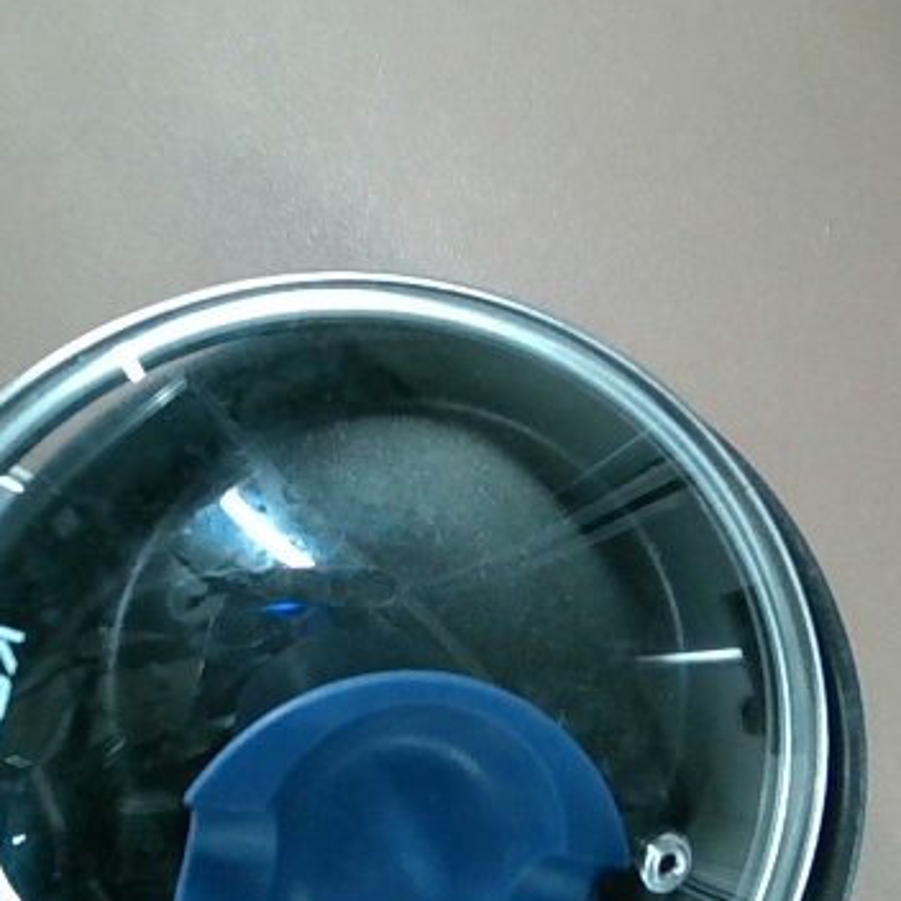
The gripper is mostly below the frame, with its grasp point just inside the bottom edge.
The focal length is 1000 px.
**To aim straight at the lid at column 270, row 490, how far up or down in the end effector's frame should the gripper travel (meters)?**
Around 0.062m up, I think.

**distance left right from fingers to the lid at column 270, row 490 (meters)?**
Approximately 0.027m left.

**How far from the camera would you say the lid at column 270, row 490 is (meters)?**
Close to 0.179m.

